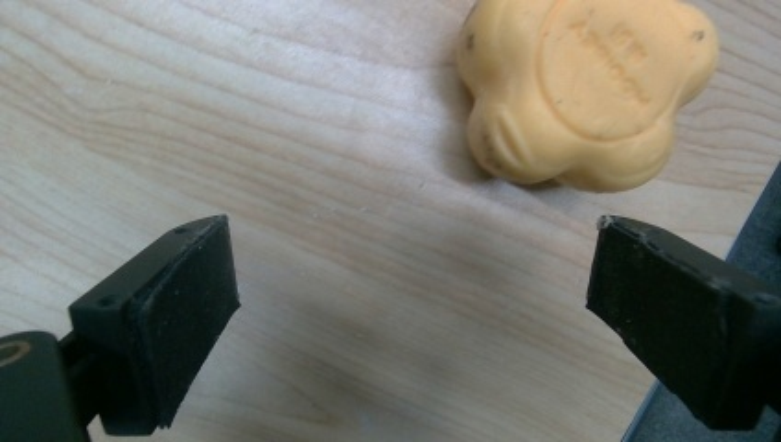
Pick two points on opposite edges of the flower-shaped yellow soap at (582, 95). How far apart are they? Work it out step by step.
True span ≈ 5.5 cm
Edges: (474, 95), (693, 95)
Span in the image = 693 − 474 = 219 px
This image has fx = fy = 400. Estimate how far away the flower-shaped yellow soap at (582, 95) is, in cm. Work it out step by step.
Depth = focal length × true span ÷ span in the image = 400 × 5.5 ÷ 219 = 10.0 cm
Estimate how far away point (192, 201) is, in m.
0.120
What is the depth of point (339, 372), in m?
0.131
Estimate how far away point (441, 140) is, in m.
0.126
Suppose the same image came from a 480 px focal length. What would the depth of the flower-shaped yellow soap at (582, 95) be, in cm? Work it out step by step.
Depth = focal length × true span ÷ span in the image = 480 × 5.5 ÷ 219 = 12.1 cm
